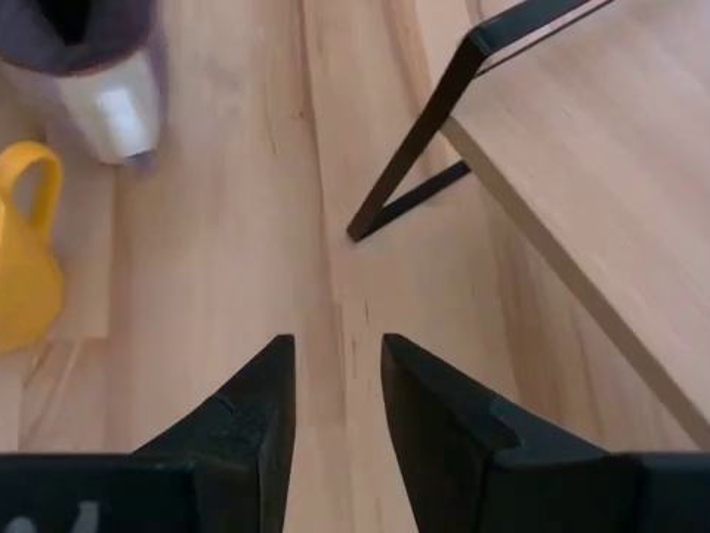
**Question:** What does the arm have to do, in the gripper's frame, to bring its fingertips to the handle @ (x=27, y=153) in inches?
**Answer:** Left 5.6 inches / up 1.1 inches / forward 5.5 inches.

**Question:** What does the arm have to do, in the gripper's frame, to bring its fingertips to the lavender ribbed mug @ (x=76, y=49) in inches?
**Answer:** Left 5.2 inches / up 3.0 inches / forward 7.4 inches.

